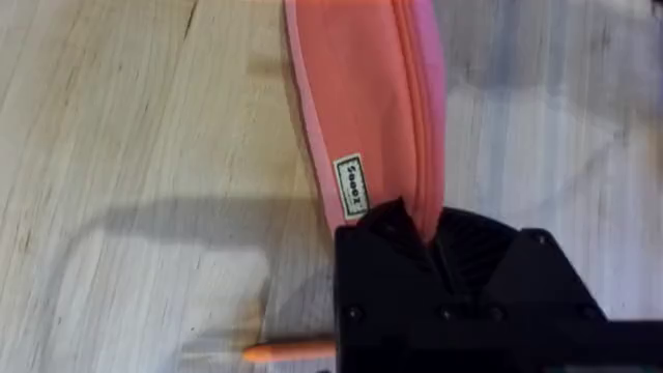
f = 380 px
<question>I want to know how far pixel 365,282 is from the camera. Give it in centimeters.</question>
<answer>~13.5 cm</answer>
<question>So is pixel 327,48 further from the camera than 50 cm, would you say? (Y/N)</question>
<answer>N</answer>
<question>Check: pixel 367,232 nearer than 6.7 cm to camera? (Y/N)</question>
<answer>N</answer>
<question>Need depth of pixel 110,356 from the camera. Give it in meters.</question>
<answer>~0.224 m</answer>
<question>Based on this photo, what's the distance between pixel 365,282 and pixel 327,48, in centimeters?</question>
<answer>~14.0 cm</answer>
